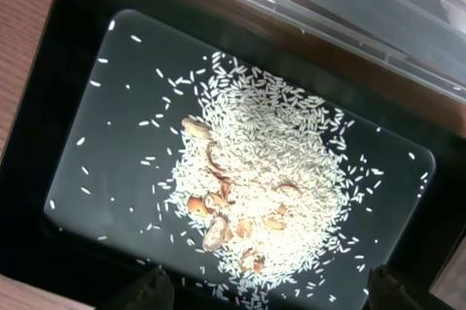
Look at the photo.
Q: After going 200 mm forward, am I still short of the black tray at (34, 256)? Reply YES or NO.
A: NO.
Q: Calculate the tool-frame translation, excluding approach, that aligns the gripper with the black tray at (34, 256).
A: 151 mm to the left, 67 mm down.
